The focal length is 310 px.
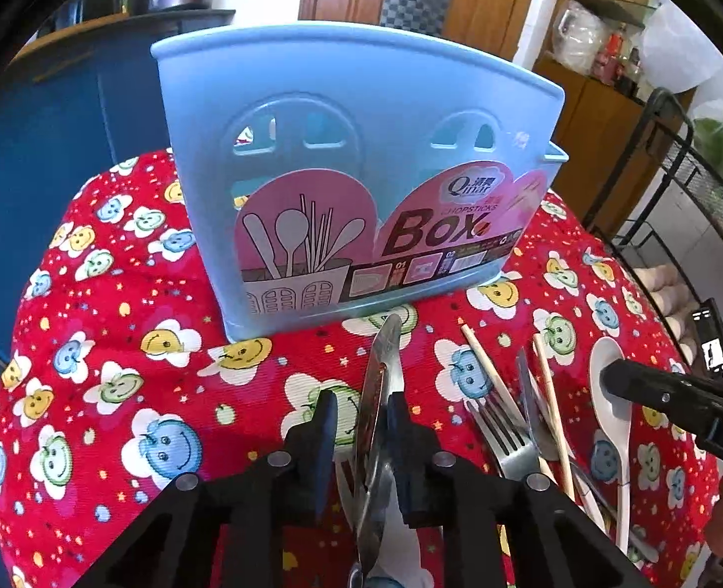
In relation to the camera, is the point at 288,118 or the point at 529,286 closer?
the point at 288,118

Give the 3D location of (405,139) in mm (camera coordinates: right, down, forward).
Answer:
(14, -49, 87)

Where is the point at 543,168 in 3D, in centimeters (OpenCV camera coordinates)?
(9.0, -6.5, 12.5)

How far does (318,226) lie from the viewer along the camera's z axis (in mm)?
103

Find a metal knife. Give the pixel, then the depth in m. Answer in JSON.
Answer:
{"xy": [381, 358], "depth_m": 0.133}

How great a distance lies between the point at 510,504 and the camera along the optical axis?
5.6cm

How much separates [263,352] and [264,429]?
0.036 m

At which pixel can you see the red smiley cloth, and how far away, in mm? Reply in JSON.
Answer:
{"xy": [123, 328], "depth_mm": 145}

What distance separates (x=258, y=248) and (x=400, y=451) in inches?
3.16

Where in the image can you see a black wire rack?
(670, 179)

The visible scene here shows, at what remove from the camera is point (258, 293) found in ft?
0.395

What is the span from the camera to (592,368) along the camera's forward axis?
0.119 metres

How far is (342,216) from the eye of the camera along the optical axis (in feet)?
0.337

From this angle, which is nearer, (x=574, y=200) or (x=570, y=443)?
(x=570, y=443)

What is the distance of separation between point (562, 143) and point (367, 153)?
1.040 metres

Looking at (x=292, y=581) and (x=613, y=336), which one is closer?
(x=292, y=581)

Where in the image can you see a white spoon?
(620, 443)

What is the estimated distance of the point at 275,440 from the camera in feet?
0.361

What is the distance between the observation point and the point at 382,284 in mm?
144

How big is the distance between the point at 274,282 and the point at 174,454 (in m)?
0.083

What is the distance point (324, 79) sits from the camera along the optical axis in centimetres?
6.6
